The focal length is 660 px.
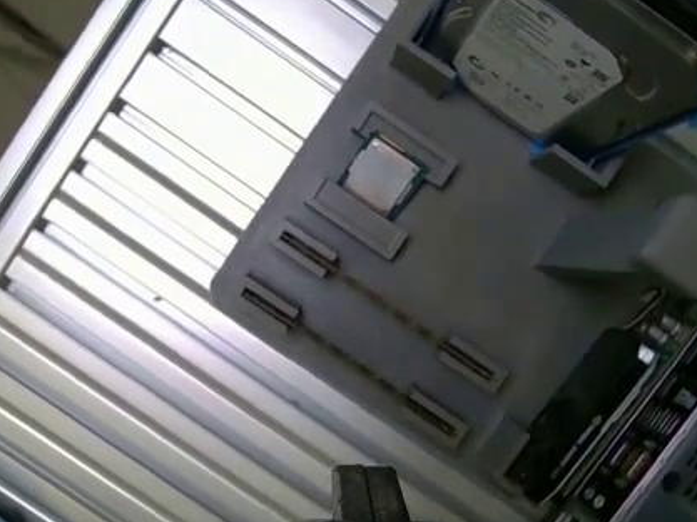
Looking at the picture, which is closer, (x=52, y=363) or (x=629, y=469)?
(x=629, y=469)

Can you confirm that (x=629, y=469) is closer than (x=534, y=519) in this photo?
Yes

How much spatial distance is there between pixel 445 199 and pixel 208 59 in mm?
153

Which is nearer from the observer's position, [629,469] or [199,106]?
[629,469]

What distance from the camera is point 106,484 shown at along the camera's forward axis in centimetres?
37.0

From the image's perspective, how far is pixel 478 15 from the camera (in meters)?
0.286

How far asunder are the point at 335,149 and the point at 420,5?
0.090 metres

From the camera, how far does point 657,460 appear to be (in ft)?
1.071

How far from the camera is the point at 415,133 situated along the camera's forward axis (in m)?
0.359

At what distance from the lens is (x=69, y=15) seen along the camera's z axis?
115.2 cm

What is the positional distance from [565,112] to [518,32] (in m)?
0.055

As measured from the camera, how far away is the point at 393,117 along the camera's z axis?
35.8 cm

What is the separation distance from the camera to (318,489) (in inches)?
14.76

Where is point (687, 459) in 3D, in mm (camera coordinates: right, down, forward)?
(160, 94, 311)

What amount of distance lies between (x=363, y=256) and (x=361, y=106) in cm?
8.2

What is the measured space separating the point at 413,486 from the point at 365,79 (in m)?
0.231

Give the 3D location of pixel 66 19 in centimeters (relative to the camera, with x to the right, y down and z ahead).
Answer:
(-49.1, -41.9, 115.0)

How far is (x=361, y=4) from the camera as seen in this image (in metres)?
0.374

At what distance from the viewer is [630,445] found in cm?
35.4

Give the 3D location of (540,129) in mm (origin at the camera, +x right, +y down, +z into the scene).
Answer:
(98, -67, 349)

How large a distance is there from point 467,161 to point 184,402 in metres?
0.209
